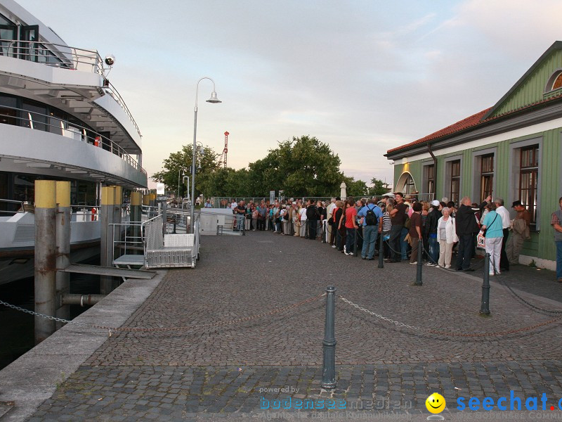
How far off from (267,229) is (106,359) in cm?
2435

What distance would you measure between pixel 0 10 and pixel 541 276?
14.7m

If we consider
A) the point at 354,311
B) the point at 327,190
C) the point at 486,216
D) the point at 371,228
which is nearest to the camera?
the point at 354,311

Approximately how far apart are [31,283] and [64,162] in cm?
443

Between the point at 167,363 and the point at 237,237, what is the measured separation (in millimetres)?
18347

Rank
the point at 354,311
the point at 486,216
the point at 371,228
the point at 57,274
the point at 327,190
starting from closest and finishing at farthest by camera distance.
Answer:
the point at 354,311, the point at 57,274, the point at 486,216, the point at 371,228, the point at 327,190

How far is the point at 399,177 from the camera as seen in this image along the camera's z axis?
77.4 feet

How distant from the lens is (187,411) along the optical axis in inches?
162

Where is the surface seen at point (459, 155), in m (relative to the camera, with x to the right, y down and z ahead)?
(6.24, -1.95, 17.75)

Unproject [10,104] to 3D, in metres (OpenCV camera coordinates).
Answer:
(-6.80, -2.67, 12.57)

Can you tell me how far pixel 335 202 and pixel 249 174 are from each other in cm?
5795

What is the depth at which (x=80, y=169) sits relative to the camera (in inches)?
512

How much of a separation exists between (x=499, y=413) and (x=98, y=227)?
12378 millimetres

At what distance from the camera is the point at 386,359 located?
17.8 feet

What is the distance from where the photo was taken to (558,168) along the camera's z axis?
1232cm

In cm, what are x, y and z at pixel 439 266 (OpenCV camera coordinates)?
(395, 139, 1268)

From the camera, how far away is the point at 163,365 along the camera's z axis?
17.0 ft

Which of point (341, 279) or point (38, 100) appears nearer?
point (341, 279)

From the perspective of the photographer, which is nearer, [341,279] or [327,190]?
[341,279]

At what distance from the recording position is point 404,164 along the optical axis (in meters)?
22.8

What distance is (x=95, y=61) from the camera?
13.5 m

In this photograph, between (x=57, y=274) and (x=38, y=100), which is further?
(x=38, y=100)

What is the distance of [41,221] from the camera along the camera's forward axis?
955 cm
